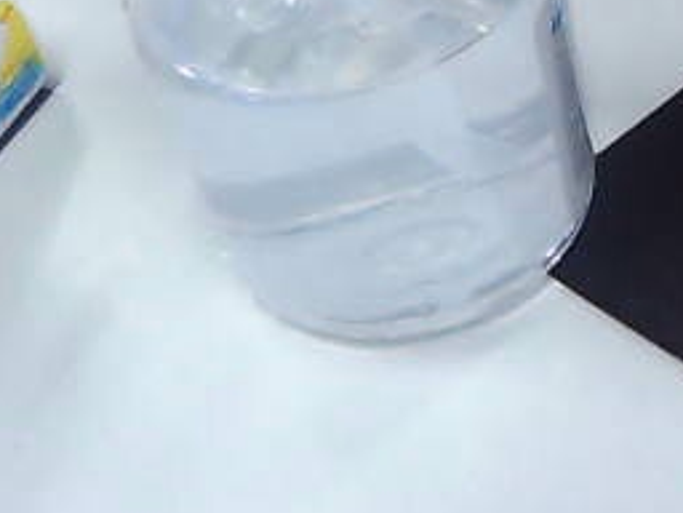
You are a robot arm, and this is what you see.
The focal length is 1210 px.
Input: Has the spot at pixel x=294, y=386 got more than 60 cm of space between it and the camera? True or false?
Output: false
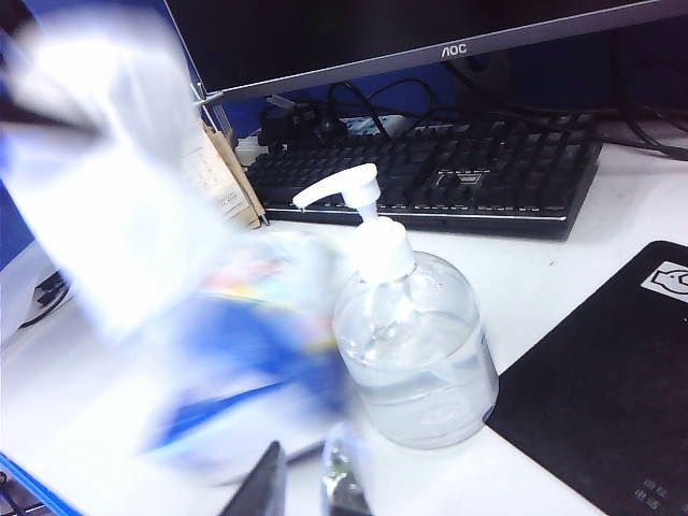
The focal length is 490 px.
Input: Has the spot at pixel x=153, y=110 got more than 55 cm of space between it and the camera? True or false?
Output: false
